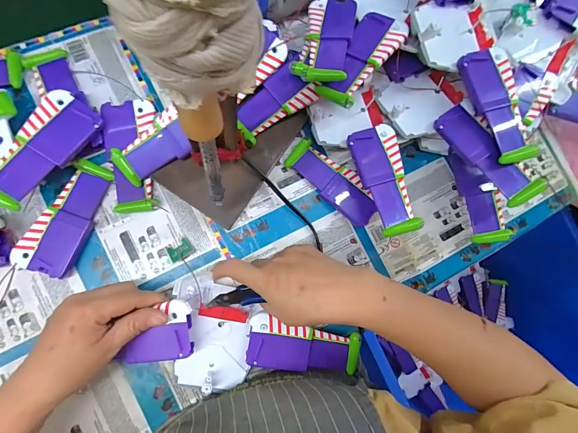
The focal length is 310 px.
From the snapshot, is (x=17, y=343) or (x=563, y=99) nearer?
(x=17, y=343)

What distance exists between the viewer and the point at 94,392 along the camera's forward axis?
308 mm

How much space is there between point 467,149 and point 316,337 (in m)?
0.25

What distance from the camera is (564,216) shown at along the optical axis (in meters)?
0.61

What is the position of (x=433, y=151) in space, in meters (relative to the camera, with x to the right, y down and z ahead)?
(0.175, -0.079, 0.378)

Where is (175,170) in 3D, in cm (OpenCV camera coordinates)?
(-12.0, -4.8, 32.8)

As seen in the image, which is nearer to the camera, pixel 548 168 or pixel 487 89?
pixel 487 89

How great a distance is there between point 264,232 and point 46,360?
21.7cm

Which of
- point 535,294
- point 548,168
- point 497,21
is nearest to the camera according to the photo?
point 497,21

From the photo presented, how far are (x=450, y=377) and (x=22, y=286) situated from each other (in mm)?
419

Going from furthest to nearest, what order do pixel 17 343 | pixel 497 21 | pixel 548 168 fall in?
pixel 548 168
pixel 497 21
pixel 17 343

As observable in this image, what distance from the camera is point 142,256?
332 millimetres

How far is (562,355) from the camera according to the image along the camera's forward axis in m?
0.74

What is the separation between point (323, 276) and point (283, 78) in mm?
216

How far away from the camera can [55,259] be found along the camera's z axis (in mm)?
309

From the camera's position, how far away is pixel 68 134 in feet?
1.00

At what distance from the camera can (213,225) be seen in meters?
0.35

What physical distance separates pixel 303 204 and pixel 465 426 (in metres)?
0.26

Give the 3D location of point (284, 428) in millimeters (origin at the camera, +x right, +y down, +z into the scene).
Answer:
(-3, 152, 223)

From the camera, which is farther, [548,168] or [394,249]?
[548,168]

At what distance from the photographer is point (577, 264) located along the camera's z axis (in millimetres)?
634

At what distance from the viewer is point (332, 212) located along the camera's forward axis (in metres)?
0.37

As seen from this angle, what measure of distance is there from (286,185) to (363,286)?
154 mm
